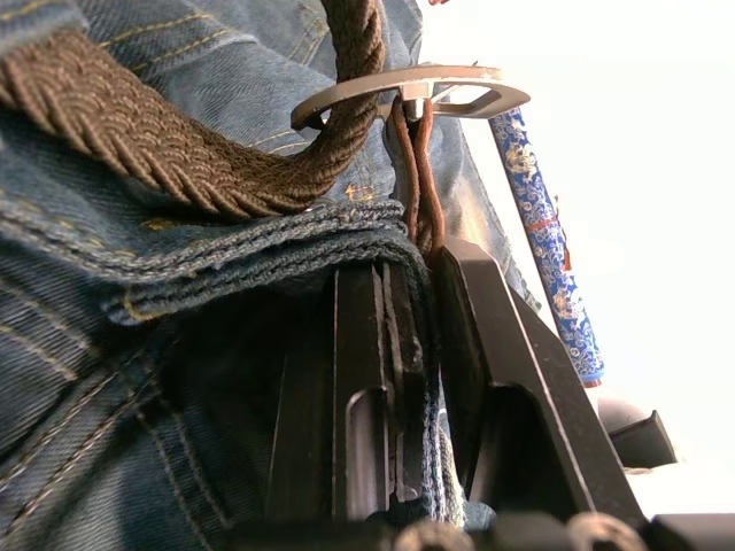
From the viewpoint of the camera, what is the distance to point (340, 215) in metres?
0.078

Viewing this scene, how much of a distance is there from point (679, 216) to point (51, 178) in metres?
0.773

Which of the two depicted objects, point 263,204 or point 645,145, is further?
point 645,145

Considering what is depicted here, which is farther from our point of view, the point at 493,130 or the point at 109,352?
the point at 493,130

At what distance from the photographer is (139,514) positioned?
0.273 feet

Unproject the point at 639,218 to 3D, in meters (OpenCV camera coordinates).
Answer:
(0.404, -0.076, 0.664)

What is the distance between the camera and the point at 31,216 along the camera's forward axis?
0.064m

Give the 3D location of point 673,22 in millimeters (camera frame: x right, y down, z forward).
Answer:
(378, -305, 550)

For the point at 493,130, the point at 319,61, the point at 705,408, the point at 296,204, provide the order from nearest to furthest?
the point at 296,204 < the point at 319,61 < the point at 493,130 < the point at 705,408

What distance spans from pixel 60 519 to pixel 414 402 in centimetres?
6.3

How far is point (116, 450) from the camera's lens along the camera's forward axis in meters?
0.083

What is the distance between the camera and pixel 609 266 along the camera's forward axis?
705 mm

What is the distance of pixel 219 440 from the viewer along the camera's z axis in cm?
9.2

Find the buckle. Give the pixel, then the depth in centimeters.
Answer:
(402, 93), 8.2 centimeters

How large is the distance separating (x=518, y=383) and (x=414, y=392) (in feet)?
0.050

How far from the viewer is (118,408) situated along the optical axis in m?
0.084

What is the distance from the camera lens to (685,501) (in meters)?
0.589
